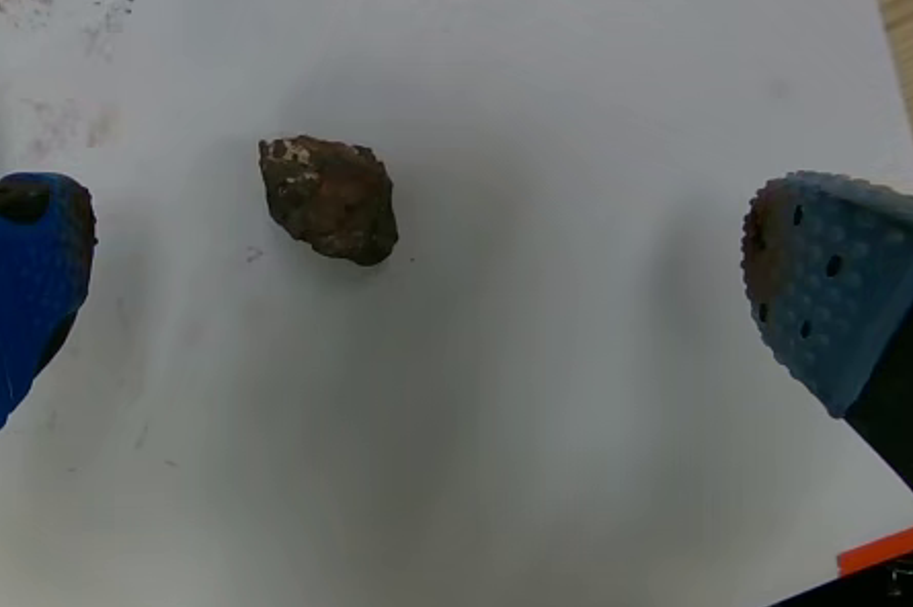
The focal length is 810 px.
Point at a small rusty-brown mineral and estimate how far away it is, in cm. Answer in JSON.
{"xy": [329, 187], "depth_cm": 13.1}
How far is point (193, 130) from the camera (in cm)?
14.5
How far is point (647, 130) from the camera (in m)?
0.147
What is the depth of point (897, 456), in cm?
8.6
